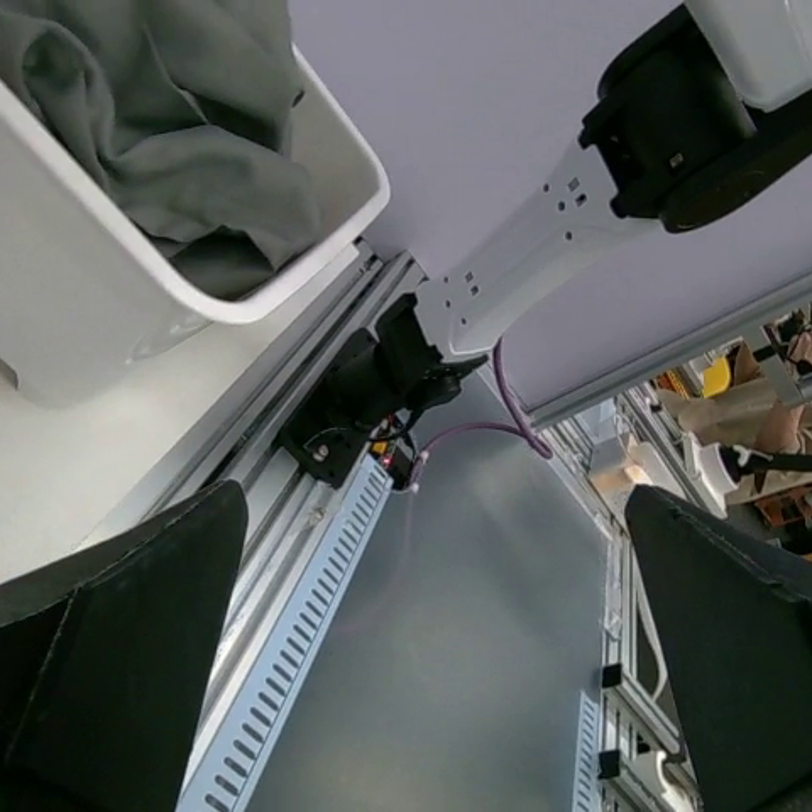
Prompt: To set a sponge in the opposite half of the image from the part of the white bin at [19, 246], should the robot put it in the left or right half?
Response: Right.

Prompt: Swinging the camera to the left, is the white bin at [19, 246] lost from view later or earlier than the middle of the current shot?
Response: Later.

